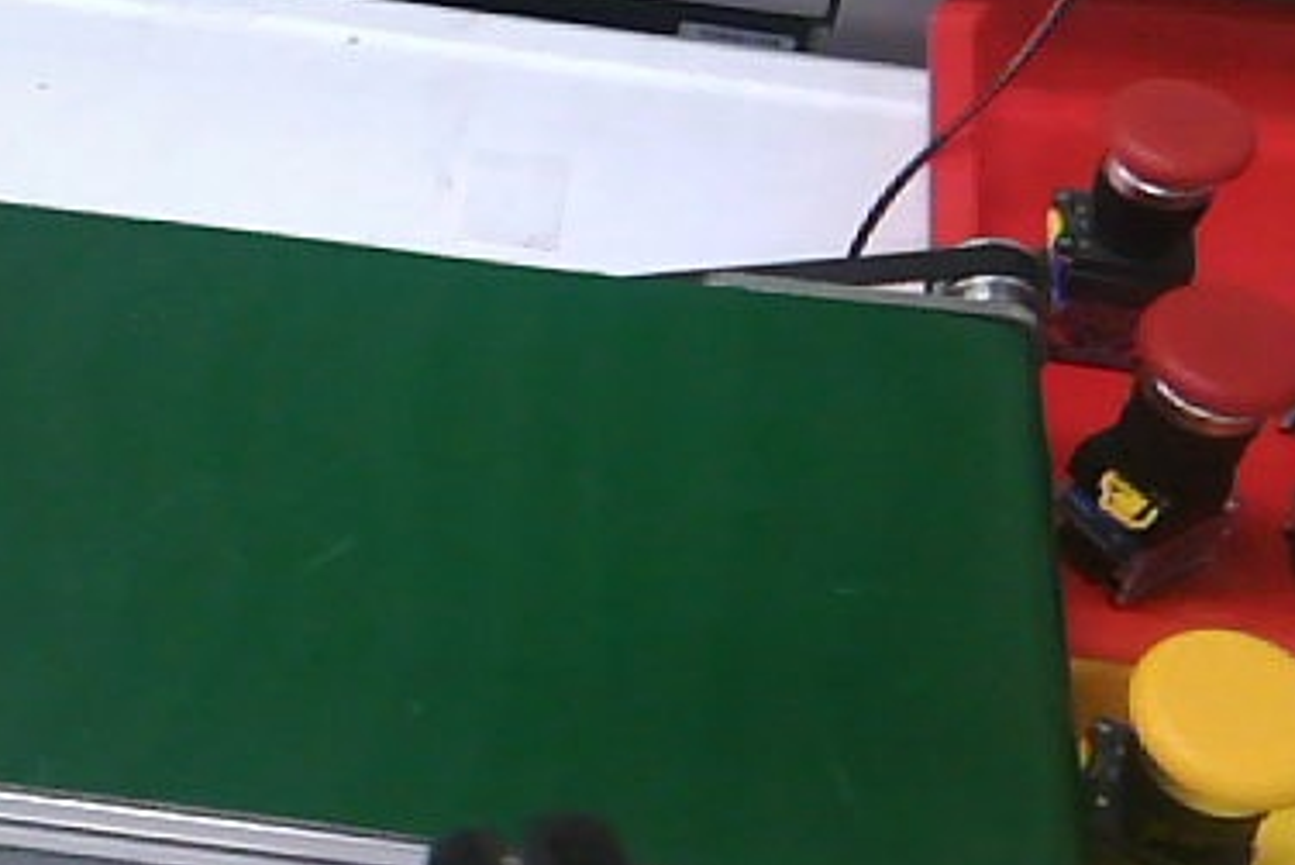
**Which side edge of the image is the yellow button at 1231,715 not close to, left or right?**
left

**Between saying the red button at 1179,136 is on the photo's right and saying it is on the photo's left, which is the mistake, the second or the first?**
the second

